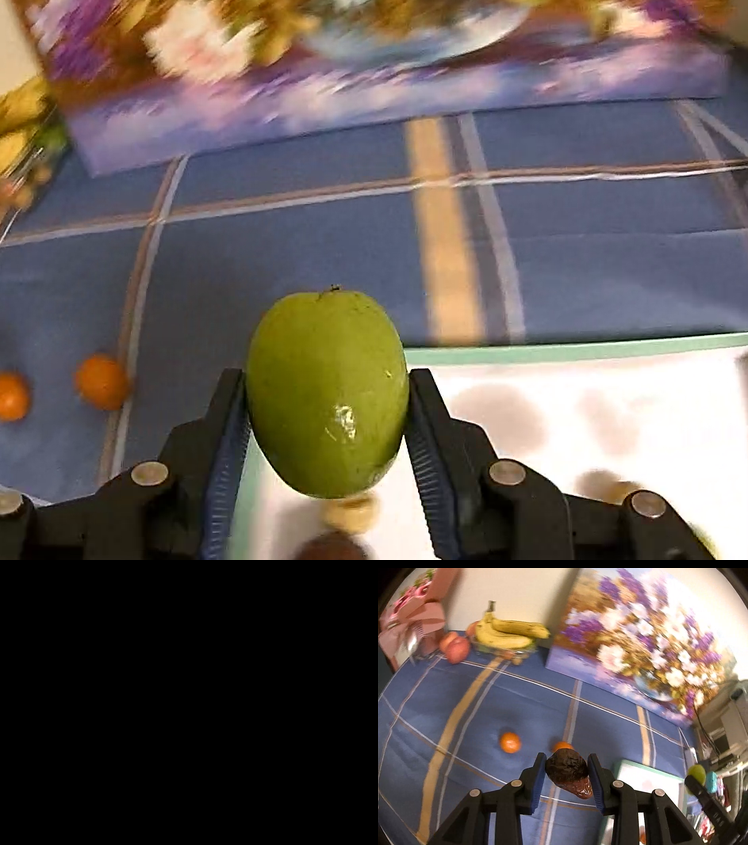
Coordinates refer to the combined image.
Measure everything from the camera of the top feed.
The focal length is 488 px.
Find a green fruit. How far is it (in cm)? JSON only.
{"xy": [328, 394], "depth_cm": 9.4}
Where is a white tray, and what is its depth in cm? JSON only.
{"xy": [641, 410], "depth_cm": 20.7}
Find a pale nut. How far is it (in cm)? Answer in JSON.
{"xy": [350, 514], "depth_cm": 19.9}
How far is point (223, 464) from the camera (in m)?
0.083
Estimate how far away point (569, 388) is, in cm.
22.6
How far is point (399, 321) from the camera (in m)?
0.267
